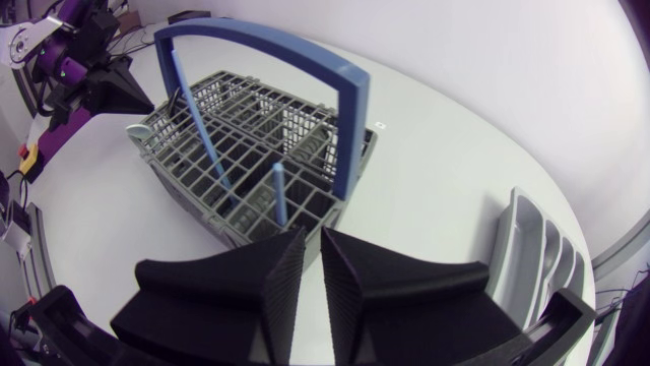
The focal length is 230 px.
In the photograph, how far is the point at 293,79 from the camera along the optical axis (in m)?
0.476

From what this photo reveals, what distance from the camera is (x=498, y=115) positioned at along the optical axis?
461 mm

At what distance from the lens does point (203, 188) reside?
16.5cm

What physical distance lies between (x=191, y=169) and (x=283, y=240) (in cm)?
12.7

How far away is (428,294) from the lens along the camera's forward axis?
0.036 metres

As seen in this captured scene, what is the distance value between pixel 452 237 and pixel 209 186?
306 millimetres

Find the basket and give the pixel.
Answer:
(254, 142)

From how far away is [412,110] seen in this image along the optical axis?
44.8cm

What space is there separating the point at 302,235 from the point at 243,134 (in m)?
0.131

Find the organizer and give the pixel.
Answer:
(528, 254)

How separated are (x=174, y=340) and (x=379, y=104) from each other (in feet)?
1.572

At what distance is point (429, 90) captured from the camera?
1.695 feet

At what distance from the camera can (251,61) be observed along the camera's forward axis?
0.525 meters

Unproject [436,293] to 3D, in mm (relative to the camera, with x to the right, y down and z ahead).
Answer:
(23, 24, 36)

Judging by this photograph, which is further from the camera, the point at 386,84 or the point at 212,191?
the point at 386,84

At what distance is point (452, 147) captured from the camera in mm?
390

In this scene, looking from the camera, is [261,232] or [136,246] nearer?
[261,232]

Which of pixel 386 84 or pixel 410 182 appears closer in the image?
pixel 410 182

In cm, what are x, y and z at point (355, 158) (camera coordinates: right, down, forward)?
(2.5, -0.8, 14.4)
